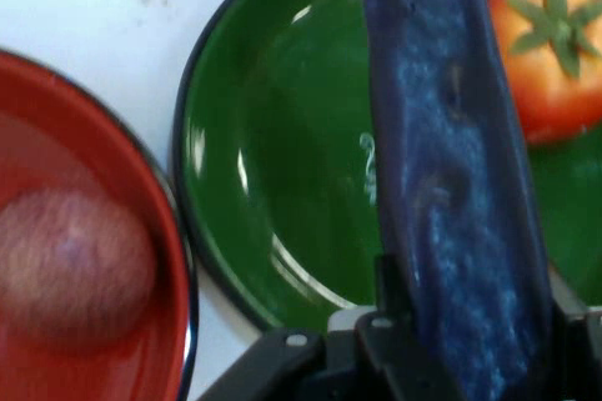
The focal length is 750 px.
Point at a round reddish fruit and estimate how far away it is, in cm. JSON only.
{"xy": [68, 260], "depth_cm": 26.8}
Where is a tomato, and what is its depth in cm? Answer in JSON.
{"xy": [565, 50], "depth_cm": 29.8}
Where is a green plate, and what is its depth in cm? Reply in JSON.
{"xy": [265, 193], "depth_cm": 33.6}
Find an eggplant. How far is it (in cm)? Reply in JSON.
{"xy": [452, 179], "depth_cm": 16.1}
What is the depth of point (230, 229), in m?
0.311
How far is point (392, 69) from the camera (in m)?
0.171
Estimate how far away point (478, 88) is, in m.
0.167
